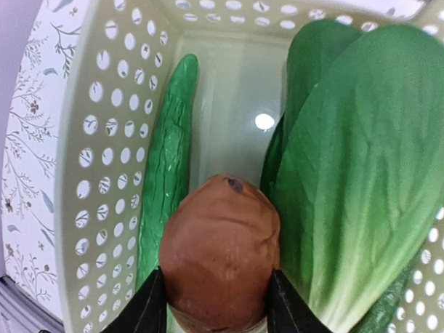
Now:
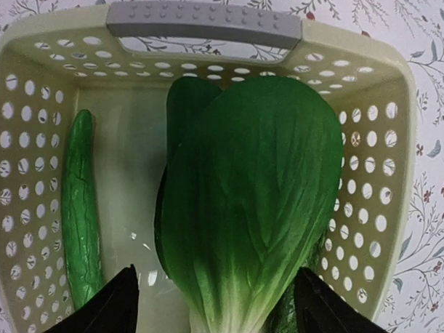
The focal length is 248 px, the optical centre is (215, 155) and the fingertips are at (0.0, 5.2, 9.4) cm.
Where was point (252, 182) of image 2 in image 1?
[397, 132]
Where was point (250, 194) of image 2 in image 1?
[394, 145]
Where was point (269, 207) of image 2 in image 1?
[410, 164]
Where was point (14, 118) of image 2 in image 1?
[116, 42]
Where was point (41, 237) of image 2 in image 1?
[120, 186]
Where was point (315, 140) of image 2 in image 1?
out of view
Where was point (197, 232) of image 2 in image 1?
[327, 188]
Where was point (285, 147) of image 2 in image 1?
[429, 100]
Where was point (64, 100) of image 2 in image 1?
[167, 44]
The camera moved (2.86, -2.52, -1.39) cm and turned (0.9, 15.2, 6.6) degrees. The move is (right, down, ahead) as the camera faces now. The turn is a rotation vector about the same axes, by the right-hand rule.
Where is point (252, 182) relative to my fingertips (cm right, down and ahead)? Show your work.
In image 1: (397, 132)
Lens distortion: too large to triangulate
Depth ≈ 10.4 cm
Right of the camera = (x − centre x) × depth ÷ focal length = (252 − 215) × 10.4 ÷ 248 = 1.6 cm
Down from the camera = (y − centre y) × depth ÷ focal length = (182 − 155) × 10.4 ÷ 248 = 1.1 cm
From the fingertips = (right, down, depth) − fingertips = (1.6, 1.1, 10.4) − (0.0, 5.2, 9.4) = (1.6, -4.1, 1.0) cm
Between the fingers? no
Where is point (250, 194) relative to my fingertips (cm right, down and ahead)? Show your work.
In image 1: (394, 145)
Lens distortion: too large to triangulate
Depth ≈ 10.5 cm
Right of the camera = (x − centre x) × depth ÷ focal length = (250 − 215) × 10.5 ÷ 248 = 1.5 cm
Down from the camera = (y − centre y) × depth ÷ focal length = (194 − 155) × 10.5 ÷ 248 = 1.7 cm
From the fingertips = (right, down, depth) − fingertips = (1.5, 1.7, 10.5) − (0.0, 5.2, 9.4) = (1.5, -3.5, 1.1) cm
Between the fingers? no
